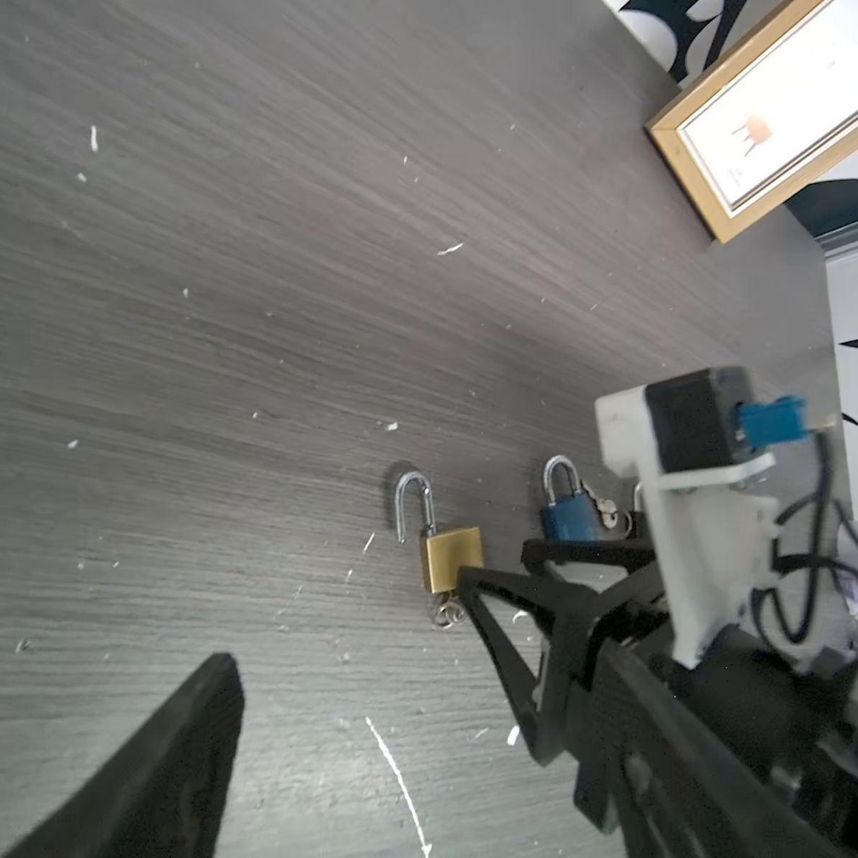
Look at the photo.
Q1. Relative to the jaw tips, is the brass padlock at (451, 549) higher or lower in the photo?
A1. higher

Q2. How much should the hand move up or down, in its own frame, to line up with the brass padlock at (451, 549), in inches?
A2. 3.7 down

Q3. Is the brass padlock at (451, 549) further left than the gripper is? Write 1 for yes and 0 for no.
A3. 0

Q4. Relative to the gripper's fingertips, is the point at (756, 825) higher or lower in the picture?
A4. lower

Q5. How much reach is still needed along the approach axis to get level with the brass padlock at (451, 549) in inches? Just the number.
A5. 5.6

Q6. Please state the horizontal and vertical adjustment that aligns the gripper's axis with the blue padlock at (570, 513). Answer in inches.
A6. 4.1 right / 4.1 down

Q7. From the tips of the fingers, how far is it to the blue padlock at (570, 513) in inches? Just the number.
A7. 9.2

